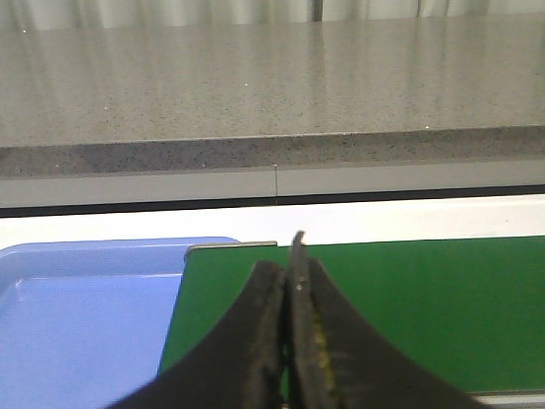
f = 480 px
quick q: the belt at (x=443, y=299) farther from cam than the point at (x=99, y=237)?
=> nope
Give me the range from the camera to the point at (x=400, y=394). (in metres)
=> approx. 0.065 metres
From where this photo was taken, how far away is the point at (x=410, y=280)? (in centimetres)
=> approx. 37.6 centimetres
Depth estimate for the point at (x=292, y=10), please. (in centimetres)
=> approx. 104.2 centimetres
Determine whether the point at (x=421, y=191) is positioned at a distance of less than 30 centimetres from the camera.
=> nope
